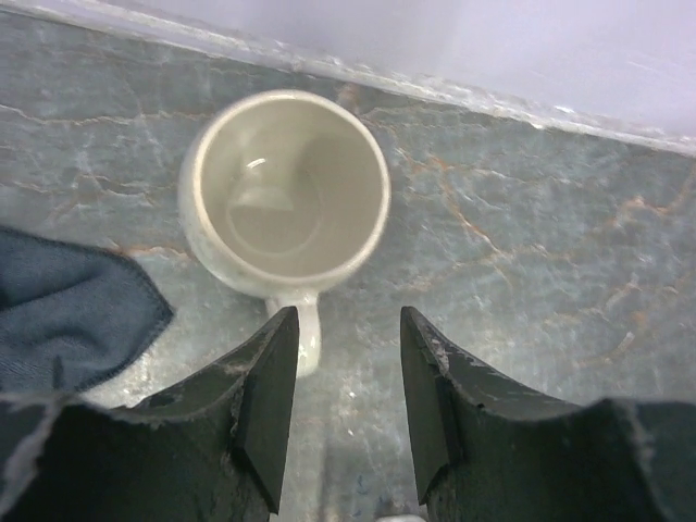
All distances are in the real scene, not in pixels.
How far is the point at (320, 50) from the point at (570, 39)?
145 millimeters.

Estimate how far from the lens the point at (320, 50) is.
255 millimeters.

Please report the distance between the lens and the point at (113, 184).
225 millimeters.

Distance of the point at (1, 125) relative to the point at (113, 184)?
57 millimeters.

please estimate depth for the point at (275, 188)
248 millimeters.

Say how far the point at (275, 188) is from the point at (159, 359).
116 millimeters.

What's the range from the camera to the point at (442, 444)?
80 millimeters.

